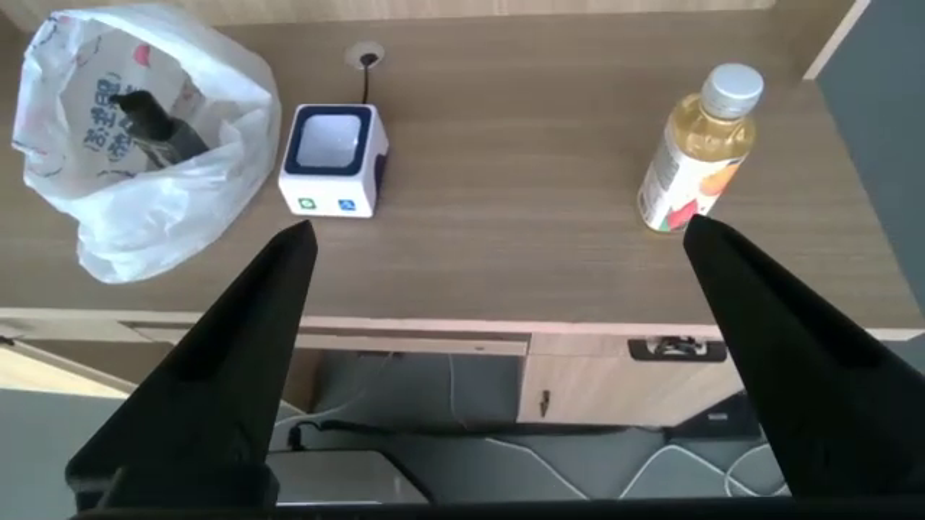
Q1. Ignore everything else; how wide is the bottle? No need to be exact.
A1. roughly 7 centimetres

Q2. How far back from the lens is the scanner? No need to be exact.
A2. roughly 50 centimetres

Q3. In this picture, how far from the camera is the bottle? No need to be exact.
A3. roughly 39 centimetres

